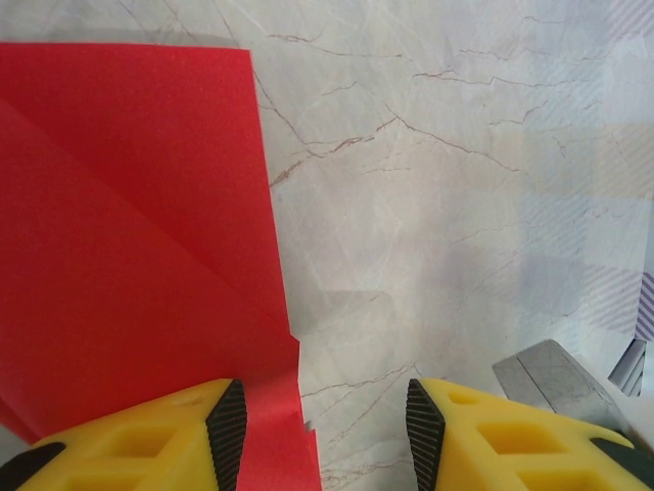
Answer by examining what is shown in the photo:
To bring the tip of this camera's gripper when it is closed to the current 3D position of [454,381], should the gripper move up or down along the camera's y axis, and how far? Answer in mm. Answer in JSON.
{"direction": "down", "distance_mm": 22}

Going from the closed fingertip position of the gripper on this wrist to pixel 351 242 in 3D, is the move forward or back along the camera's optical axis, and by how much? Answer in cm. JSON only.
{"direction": "forward", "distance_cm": 2.2}

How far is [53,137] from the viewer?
6.4 cm

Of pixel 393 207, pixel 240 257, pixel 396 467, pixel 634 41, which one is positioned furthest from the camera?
pixel 634 41

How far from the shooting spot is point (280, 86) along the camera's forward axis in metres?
0.092

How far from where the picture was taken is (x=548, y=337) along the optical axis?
24.3 cm

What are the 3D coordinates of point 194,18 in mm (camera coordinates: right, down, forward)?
(-24, -44, 77)

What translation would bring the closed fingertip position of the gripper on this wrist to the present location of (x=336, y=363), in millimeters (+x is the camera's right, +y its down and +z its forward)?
(4, -1, 26)

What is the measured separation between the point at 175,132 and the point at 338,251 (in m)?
0.054

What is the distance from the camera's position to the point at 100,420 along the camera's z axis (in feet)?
0.229

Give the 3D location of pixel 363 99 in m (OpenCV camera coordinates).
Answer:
(0.012, -0.041, 0.110)

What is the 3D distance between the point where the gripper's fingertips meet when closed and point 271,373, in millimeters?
16

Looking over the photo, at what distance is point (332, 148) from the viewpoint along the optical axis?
105mm

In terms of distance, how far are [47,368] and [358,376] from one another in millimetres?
84

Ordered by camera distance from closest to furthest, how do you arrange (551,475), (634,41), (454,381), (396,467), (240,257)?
(551,475)
(240,257)
(396,467)
(454,381)
(634,41)

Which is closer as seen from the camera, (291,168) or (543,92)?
(291,168)

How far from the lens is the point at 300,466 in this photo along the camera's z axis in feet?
0.372

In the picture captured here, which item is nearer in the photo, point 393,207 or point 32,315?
point 32,315

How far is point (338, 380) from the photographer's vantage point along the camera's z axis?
0.120 metres

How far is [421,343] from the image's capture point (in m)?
0.148

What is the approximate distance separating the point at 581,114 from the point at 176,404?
0.256 metres

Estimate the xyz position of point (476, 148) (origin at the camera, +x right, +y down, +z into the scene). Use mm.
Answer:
(60, -38, 155)

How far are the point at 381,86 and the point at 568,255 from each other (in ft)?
0.646

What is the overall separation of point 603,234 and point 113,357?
1.088ft

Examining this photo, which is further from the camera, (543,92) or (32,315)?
(543,92)

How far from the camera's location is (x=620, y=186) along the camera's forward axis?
12.13 inches

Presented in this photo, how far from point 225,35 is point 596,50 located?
0.790 ft
